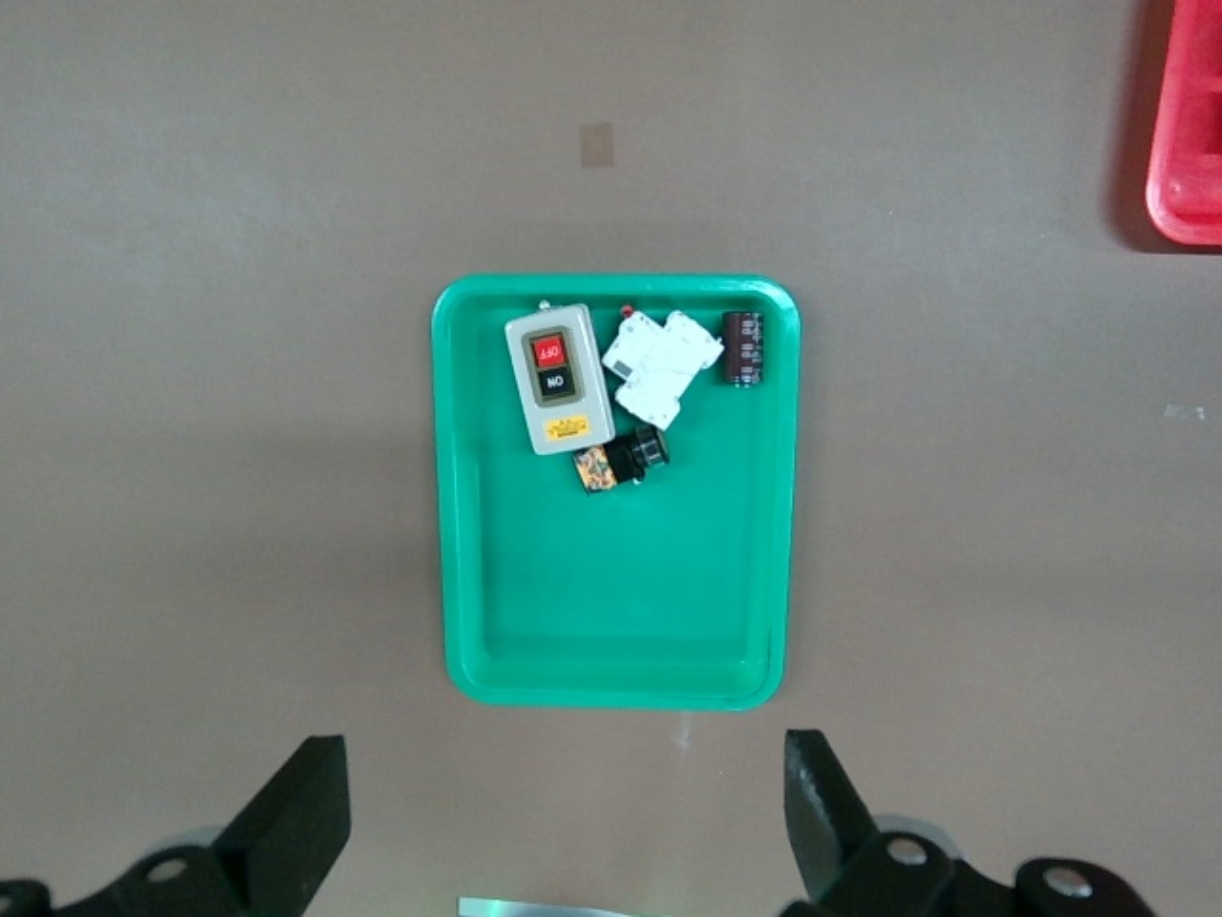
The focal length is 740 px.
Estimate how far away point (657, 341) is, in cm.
52.2
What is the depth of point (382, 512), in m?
0.590
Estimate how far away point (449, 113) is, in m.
0.526
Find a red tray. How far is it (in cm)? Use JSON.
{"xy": [1186, 163], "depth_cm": 50.6}
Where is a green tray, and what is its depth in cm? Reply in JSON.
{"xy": [625, 597], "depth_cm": 59.4}
